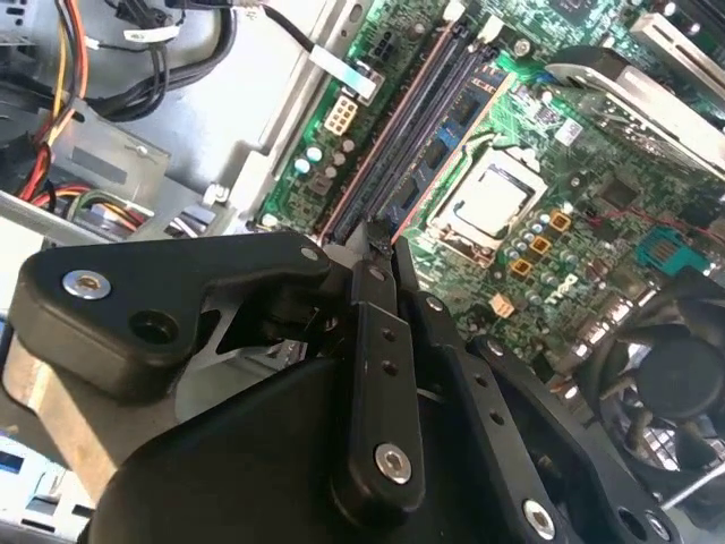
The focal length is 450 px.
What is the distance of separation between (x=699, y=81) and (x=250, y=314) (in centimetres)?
26.9

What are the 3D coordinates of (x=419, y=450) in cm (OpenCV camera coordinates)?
(0.9, 2.7, 6.8)

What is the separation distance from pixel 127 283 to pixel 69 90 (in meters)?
0.188

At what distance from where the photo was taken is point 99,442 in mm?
60

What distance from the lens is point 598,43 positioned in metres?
0.238

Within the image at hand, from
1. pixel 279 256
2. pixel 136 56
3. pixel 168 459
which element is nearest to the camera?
pixel 168 459

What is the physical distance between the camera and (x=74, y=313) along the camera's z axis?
63mm

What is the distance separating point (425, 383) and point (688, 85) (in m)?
0.258

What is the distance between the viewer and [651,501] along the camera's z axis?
0.083 metres

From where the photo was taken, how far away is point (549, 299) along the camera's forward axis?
31.3cm

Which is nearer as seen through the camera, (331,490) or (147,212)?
(331,490)

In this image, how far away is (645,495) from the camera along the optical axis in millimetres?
83

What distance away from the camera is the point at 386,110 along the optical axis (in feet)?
0.807

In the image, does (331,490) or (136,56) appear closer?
(331,490)

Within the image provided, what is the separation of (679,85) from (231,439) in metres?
0.298

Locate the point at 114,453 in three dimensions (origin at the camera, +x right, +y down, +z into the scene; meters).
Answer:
(-0.033, 0.025, 0.060)

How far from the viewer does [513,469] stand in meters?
0.070

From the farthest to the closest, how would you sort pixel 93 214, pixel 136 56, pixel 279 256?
1. pixel 93 214
2. pixel 136 56
3. pixel 279 256

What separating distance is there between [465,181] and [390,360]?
0.664 feet

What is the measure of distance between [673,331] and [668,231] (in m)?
0.078

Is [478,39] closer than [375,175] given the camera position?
Yes

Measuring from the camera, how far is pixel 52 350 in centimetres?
6.5

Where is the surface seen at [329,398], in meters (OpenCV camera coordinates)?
(-0.006, 0.023, 0.080)
